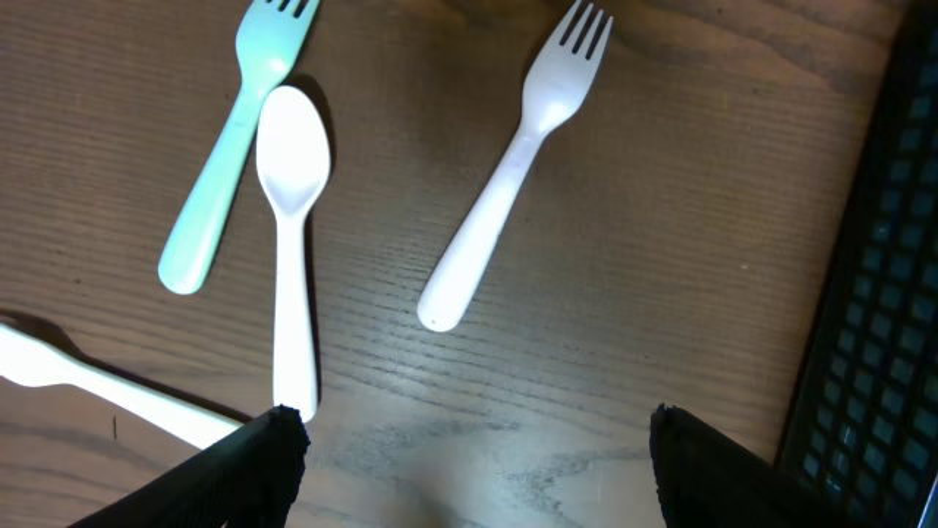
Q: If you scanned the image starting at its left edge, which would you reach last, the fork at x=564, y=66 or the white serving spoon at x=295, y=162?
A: The fork
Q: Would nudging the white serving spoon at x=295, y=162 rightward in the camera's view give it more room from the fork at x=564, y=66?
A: No
